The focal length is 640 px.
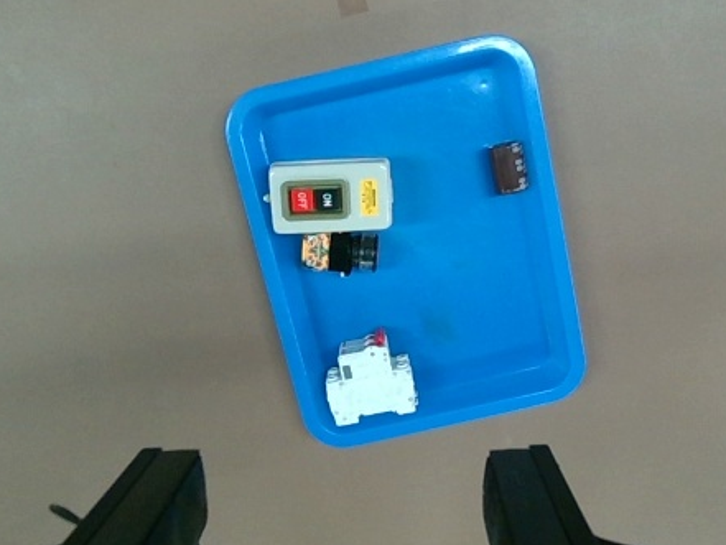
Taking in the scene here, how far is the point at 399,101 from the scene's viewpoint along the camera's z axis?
0.551 m

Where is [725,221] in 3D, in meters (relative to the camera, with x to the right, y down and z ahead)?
(0.334, -0.047, 0.573)

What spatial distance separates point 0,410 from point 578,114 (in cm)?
61.0

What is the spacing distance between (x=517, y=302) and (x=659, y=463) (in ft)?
0.747

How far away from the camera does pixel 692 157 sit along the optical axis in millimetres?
559

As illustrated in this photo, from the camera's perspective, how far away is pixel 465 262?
1.924ft

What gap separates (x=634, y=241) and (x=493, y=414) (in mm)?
207

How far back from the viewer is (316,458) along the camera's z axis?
0.639 meters

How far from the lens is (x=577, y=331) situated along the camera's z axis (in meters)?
0.572

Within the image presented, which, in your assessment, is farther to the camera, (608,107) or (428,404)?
(428,404)

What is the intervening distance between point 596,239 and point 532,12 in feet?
0.691

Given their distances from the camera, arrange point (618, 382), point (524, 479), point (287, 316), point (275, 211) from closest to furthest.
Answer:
point (524, 479), point (275, 211), point (287, 316), point (618, 382)

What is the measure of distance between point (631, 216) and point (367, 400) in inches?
11.54

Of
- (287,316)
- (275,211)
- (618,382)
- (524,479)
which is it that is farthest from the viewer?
(618,382)

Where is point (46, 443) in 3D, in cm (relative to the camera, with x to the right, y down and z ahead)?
(-30.8, 16.7, 63.9)

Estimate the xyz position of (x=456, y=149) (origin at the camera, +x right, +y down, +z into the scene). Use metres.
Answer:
(0.084, -0.110, 0.560)

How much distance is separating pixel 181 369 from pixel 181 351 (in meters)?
0.018

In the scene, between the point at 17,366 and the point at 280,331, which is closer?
the point at 280,331

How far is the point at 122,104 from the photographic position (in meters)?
0.556

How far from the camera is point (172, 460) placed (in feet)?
0.604

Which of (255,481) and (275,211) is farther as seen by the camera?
(255,481)

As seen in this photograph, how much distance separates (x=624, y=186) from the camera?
22.30 inches

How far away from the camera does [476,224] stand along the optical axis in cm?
57.7
